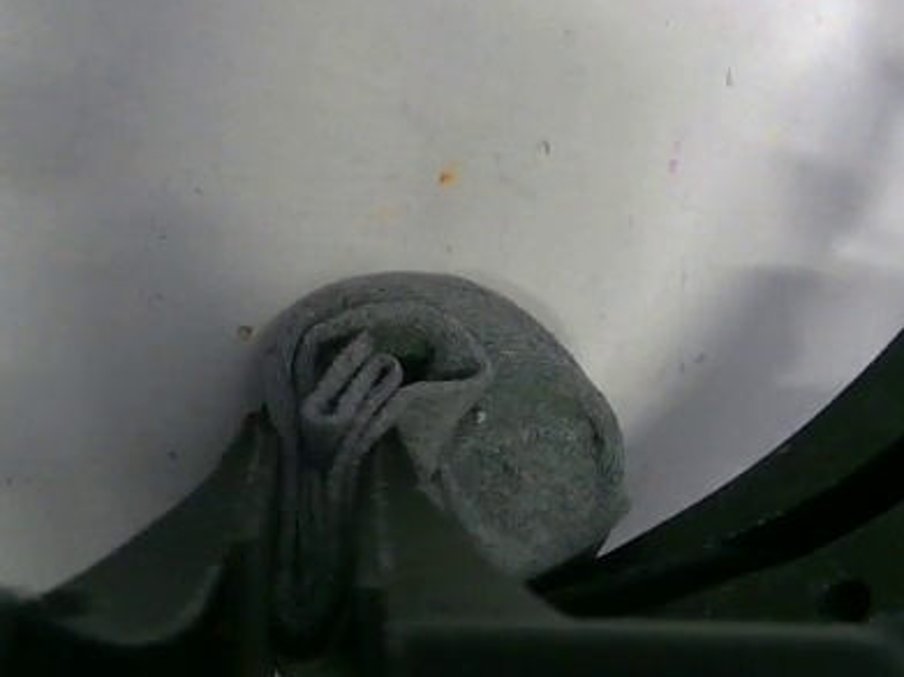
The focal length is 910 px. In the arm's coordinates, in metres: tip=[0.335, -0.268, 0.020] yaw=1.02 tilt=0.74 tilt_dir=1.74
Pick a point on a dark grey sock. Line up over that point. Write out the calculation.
Dark grey sock: pixel (428, 359)
Spot straight below the gripper: (299, 413)
Gap right in the picture ≈ 0.018 m
Gap up in the picture ≈ 0.011 m
Picture right, in the arm's axes = (cos(yaw), sin(yaw)) = (cos(1.02), sin(1.02)) = (0.523, 0.852)
Picture up, in the arm's axes = (-sin(yaw), cos(yaw)) = (-0.852, 0.523)
Move = gap right × picture right + gap up × picture up = 0.018 × (0.523, 0.852) + 0.011 × (-0.852, 0.523) = (0.000, 0.021) m
New position = tip + move = (0.335, -0.268) + (0.000, 0.021) = (0.335, -0.247) m
Distance to move = √(0.000² + 0.021²) = 0.021 m
Lined up before the move (within 0.02 m)? 0.021 ≥ 0.02, so no
